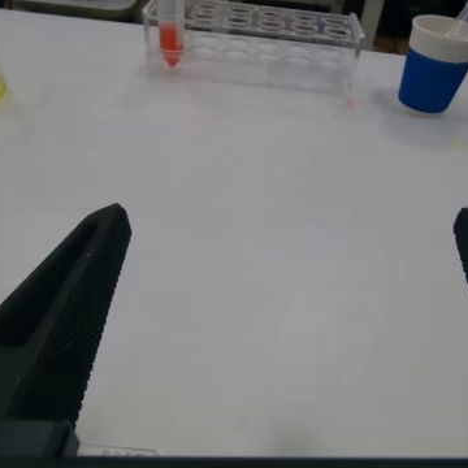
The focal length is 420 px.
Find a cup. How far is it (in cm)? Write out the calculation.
Location: (441, 56)
Edge pixels: (405, 58), (465, 71)
Span in pixels = √((465 − 405)² + (71 − 58)²) = 61 px
Physical span ≈ 6.3 cm
Depth = focal length × physical span ÷ span in pixels = 420 × 6.3 ÷ 61 = 43.4 cm
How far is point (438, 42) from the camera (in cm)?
42.1
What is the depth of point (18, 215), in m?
0.316
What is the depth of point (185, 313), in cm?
26.9
